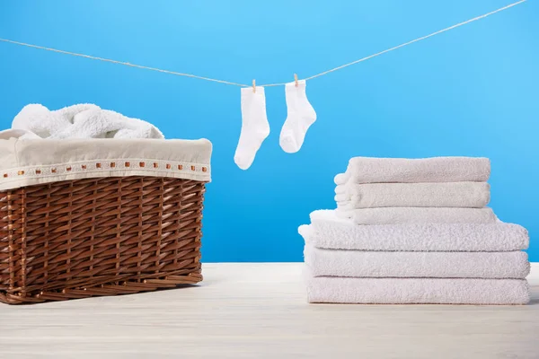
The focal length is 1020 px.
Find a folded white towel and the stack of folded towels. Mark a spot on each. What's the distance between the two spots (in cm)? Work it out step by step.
Folded white towel: at (412, 263), depth: about 152.1 cm
Stack of folded towels: at (414, 236), depth: about 152.8 cm
Difference across the image: about 4.0 cm
Depth difference = 152.8 - 152.1 = 0.7 cm
Distance = sqrt(difference across the image^2 + depth difference^2) = sqrt(4.0^2 + 0.7^2) = 4.1 cm
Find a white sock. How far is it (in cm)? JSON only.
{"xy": [251, 126], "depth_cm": 180.1}
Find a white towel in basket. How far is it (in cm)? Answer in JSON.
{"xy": [80, 124], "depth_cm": 165.5}
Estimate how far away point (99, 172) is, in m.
1.593
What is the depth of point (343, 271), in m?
1.519
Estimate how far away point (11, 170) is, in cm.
153.6
